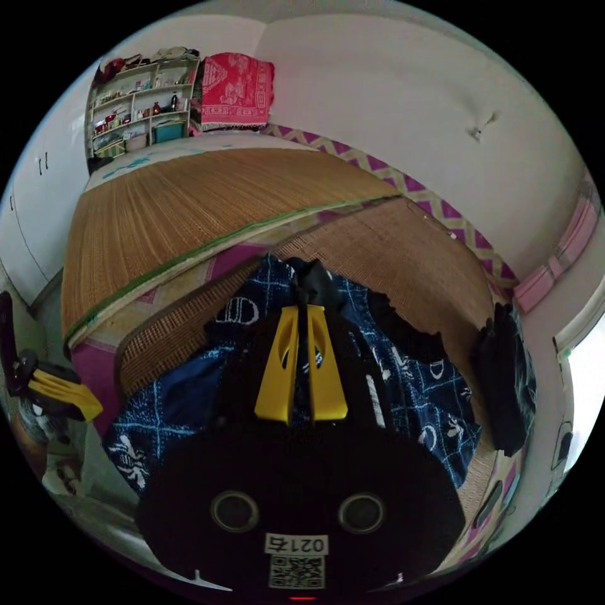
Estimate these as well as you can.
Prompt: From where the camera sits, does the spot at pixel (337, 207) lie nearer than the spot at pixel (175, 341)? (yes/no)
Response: No

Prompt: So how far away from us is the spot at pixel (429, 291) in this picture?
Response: 54.3 centimetres

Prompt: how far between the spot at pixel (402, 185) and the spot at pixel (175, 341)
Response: 212.2 centimetres

